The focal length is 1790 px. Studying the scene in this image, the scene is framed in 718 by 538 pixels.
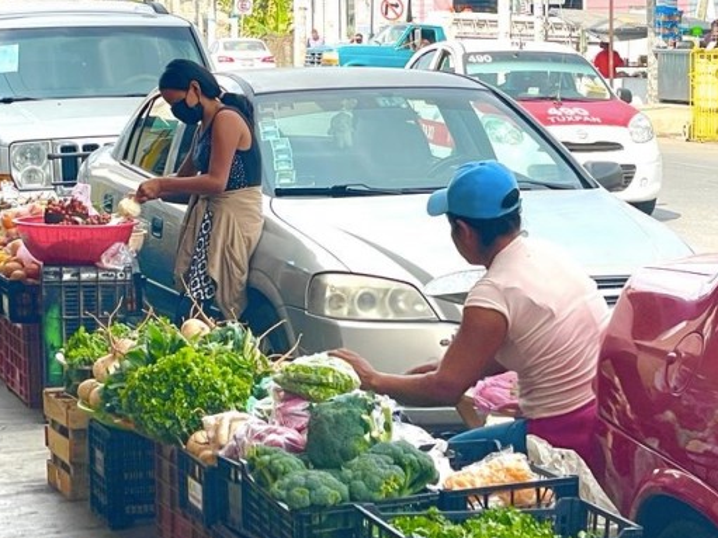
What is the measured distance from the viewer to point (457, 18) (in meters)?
46.1

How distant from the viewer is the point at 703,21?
44.1 m

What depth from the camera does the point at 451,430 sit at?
783cm

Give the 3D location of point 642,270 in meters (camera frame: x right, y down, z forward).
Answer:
(0.85, 0.00, 5.36)

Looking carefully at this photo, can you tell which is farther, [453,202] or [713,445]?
[453,202]

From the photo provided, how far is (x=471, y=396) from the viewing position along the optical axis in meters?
6.29

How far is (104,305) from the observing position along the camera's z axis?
9.14m

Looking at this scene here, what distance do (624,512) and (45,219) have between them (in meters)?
4.98

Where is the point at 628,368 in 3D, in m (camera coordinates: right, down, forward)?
(0.76, 0.28, 5.01)

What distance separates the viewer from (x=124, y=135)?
10697 millimetres

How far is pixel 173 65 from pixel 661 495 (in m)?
4.40

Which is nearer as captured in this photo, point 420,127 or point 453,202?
point 453,202

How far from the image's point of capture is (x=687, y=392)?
4628 millimetres

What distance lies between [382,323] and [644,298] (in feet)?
8.49

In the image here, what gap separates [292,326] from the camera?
25.6 feet

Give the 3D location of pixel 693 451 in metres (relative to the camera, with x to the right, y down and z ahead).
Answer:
(0.86, 0.47, 4.56)

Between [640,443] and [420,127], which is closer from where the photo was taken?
[640,443]

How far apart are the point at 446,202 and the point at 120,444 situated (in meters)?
1.90

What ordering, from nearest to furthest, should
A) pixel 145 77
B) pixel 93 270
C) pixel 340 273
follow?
pixel 340 273, pixel 93 270, pixel 145 77

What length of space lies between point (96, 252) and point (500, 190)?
3.88 m

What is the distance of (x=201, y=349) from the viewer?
6.51m

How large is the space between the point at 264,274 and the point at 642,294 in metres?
3.28

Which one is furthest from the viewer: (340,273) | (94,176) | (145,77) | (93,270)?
(145,77)
